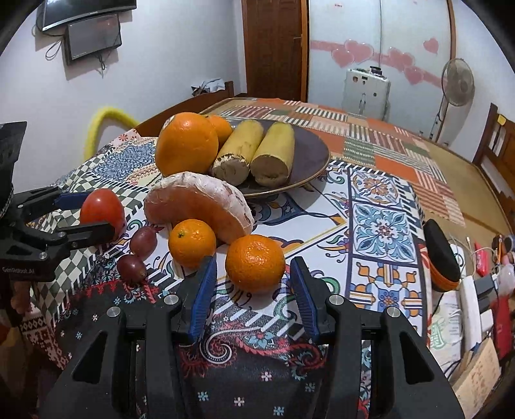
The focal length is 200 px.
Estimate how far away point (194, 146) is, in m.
0.15
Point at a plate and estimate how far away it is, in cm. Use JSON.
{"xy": [312, 156], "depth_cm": 21.4}
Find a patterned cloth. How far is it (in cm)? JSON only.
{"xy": [353, 223], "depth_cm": 16.4}
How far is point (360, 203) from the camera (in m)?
0.18
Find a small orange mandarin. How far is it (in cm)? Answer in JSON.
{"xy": [254, 261], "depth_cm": 10.6}
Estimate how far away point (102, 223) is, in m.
0.13
